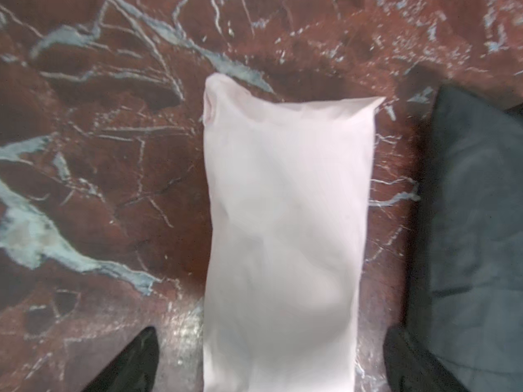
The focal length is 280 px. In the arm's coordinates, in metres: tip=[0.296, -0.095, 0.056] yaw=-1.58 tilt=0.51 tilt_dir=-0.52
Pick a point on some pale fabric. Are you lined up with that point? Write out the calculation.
Pale fabric: at (288, 156)
Spot straight below the gripper: (268, 328)
Gap right in the image ≈ 0.006 m
Gap up in the image ≈ 0.059 m
Image right, in the arm's axes = (cos(yaw), sin(yaw)) = (cos(-1.58), sin(-1.58)) = (-0.009, -1.000)
Image up, in the arm's axes = (-sin(yaw), cos(yaw)) = (1.000, -0.009)
Move = gap right * image right + gap up * image up = 0.006 * (-0.009, -1.000) + 0.059 * (1.000, -0.009) = (0.059, -0.007) m
New position = tip + move = (0.296, -0.095) + (0.059, -0.007) = (0.355, -0.102) m
Length of the move = sqrt(0.059^2 + (-0.007)^2) = 0.059 m
Lined up (within 0.02 m)? 0.059 >= 0.02, so no
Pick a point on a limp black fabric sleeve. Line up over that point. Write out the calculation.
Limp black fabric sleeve: at (475, 296)
Spot straight below the gripper: (268, 328)
Gap right in the image ≈ 0.102 m
Gap up in the image ≈ -0.002 m
Image right, in the arm's axes = (cos(yaw), sin(yaw)) = (cos(-1.58), sin(-1.58)) = (-0.009, -1.000)
Image up, in the arm's axes = (-sin(yaw), cos(yaw)) = (1.000, -0.009)
Move = gap right * image right + gap up * image up = 0.102 * (-0.009, -1.000) + (-0.002) * (1.000, -0.009) = (-0.003, -0.102) m
New position = tip + move = (0.296, -0.095) + (-0.003, -0.102) = (0.293, -0.197) m
Length of the move = sqrt((-0.003)^2 + (-0.102)^2) = 0.102 m
Already lined up (within 0.02 m)? 0.102 >= 0.02, so no
